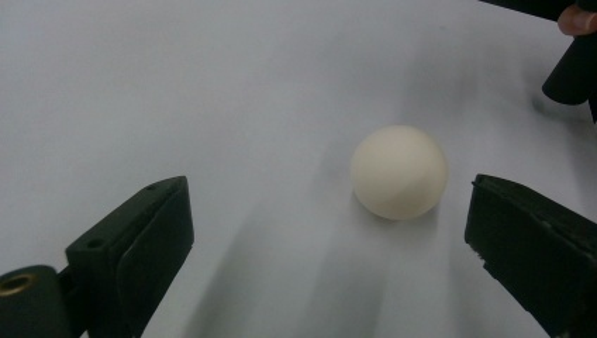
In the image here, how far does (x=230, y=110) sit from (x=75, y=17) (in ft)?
0.532

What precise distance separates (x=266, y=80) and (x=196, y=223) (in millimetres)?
108

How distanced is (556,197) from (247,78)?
190mm

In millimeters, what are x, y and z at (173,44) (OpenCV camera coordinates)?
(-90, -90, 219)

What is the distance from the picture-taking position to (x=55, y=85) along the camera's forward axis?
182 millimetres

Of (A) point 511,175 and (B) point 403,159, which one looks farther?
(A) point 511,175

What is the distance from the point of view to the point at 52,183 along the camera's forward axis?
140 millimetres

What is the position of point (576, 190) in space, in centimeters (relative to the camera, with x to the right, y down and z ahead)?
(15.0, 1.2, 16.3)

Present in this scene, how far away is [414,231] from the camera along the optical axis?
139mm

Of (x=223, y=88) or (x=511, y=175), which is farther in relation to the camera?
(x=223, y=88)

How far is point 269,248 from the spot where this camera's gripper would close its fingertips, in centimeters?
3.7

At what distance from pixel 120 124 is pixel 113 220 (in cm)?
12.2

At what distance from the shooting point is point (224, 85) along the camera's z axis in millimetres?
194

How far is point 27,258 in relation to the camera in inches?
4.64

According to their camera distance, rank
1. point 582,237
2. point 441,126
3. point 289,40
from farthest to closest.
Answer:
point 289,40 → point 441,126 → point 582,237

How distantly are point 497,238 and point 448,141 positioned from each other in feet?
0.361

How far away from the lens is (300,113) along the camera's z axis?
0.183 m

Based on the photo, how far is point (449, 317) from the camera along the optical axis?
0.117 meters

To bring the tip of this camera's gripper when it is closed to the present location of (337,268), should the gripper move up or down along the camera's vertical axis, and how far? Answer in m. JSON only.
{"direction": "down", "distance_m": 0.033}

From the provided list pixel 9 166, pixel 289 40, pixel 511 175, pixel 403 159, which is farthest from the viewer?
pixel 289 40

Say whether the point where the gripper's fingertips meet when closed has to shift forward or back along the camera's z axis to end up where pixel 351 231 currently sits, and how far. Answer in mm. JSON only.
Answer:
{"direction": "forward", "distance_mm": 23}

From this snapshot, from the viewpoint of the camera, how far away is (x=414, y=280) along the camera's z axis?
0.410ft

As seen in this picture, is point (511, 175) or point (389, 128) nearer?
point (389, 128)

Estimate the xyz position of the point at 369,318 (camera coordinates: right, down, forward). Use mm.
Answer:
(27, 56, 114)

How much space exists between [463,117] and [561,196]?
6.7cm

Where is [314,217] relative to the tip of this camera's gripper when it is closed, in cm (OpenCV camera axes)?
(-0.2, 1.5, 2.6)

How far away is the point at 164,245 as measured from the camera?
2.85 inches
